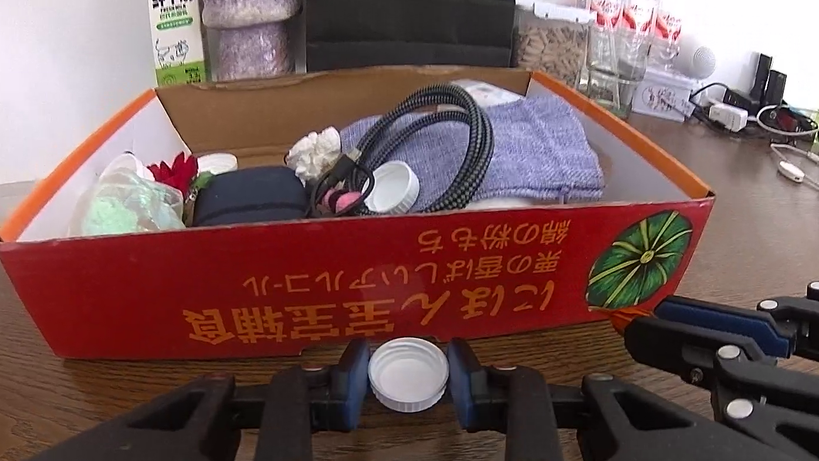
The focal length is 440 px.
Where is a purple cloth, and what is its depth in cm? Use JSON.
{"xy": [531, 153], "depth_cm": 21.9}
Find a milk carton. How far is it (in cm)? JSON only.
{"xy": [175, 12], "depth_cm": 46.0}
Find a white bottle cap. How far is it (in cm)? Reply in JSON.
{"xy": [408, 376], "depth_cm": 12.9}
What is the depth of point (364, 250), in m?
0.147
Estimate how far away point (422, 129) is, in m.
0.240
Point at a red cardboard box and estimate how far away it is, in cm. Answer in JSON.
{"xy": [355, 282], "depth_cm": 15.5}
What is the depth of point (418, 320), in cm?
17.5
